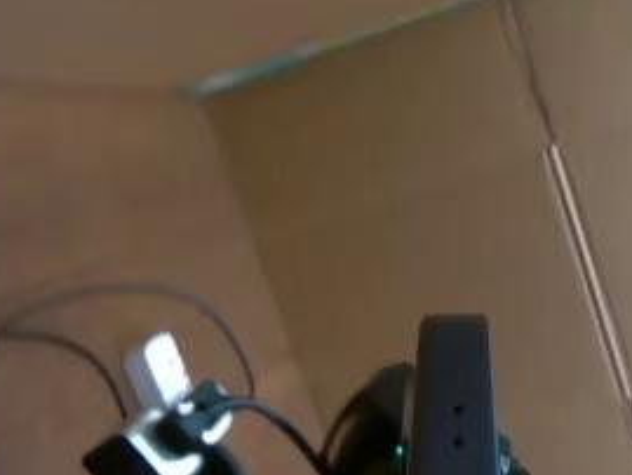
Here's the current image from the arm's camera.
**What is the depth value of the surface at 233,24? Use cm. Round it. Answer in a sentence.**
The image puts the surface at 233,24 at a depth of 76 cm.

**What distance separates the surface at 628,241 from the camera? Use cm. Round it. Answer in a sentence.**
The z-distance from the camera to the surface at 628,241 is 97 cm.

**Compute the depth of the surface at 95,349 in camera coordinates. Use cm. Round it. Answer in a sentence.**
The depth at the surface at 95,349 is 70 cm.

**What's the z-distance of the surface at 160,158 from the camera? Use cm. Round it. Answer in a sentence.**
The distance from the camera to the surface at 160,158 is 92 cm.

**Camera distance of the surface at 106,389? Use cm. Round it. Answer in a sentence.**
The estimated depth of the surface at 106,389 from the camera is 69 cm.

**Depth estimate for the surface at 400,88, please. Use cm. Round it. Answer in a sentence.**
From the viewpoint of this photo, the surface at 400,88 is 101 cm away.

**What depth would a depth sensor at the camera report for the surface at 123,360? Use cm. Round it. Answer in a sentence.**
From the viewpoint of this photo, the surface at 123,360 is 73 cm away.

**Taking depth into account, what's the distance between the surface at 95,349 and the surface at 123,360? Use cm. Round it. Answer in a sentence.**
The vector from the surface at 95,349 to the surface at 123,360 has a length of 4 cm.

